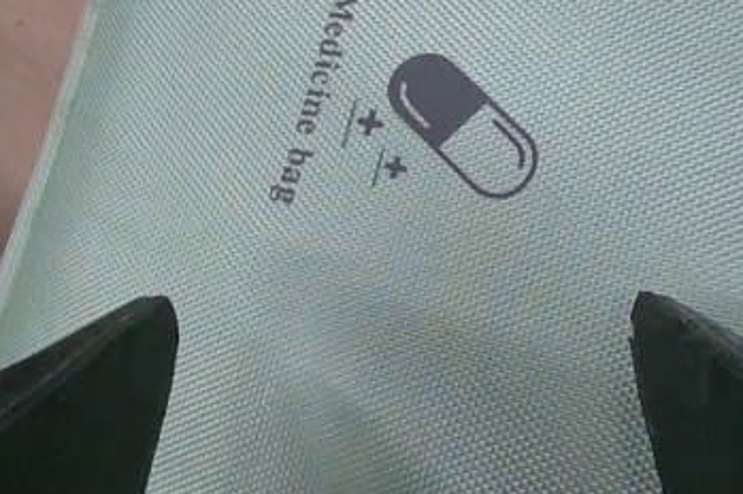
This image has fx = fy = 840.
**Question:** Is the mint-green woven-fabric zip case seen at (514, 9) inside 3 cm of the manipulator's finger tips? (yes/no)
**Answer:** No.

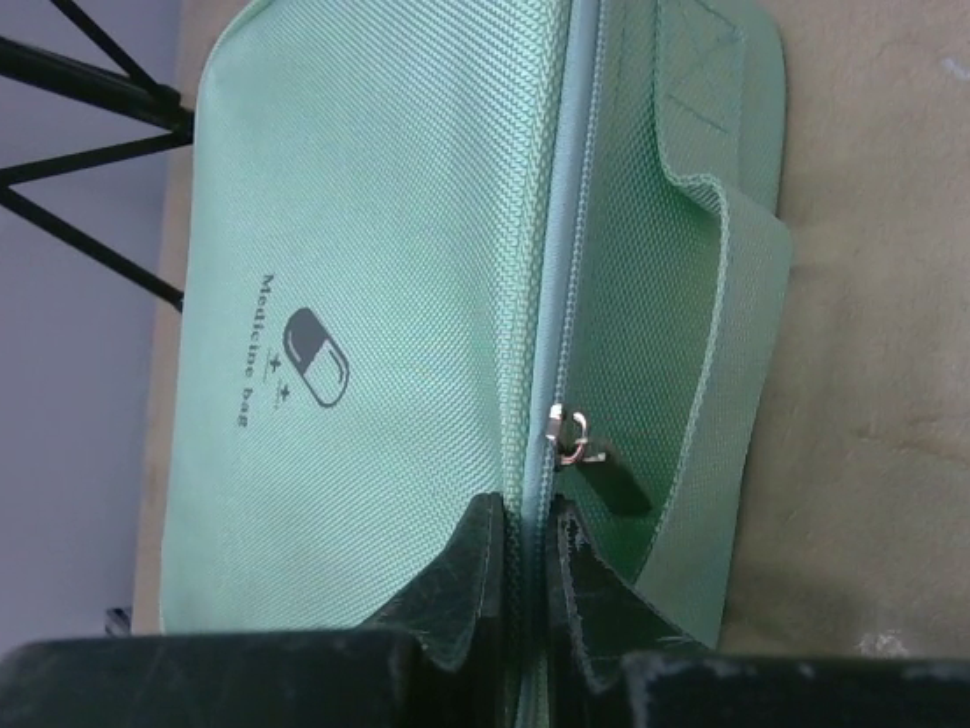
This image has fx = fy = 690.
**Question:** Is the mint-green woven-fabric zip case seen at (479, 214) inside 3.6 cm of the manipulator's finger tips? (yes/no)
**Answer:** No.

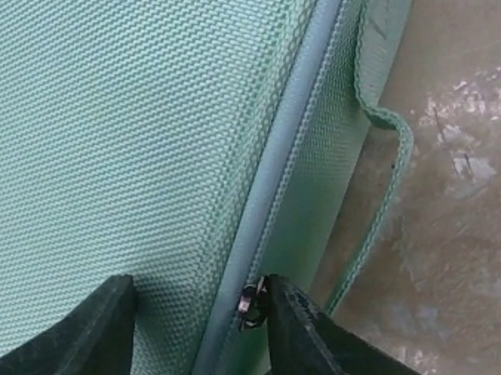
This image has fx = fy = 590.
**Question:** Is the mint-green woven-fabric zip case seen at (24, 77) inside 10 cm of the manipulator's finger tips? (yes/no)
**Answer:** Yes.

